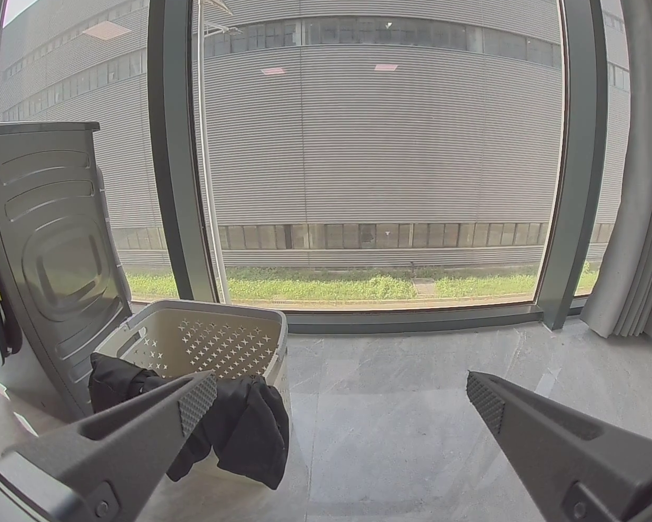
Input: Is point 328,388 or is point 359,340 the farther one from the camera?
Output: point 359,340
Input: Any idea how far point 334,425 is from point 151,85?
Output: 1149 mm
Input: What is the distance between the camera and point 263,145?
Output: 875 mm
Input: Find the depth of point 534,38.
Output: 649 mm
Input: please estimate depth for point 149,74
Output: 656 mm
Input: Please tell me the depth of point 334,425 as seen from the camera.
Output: 695 mm
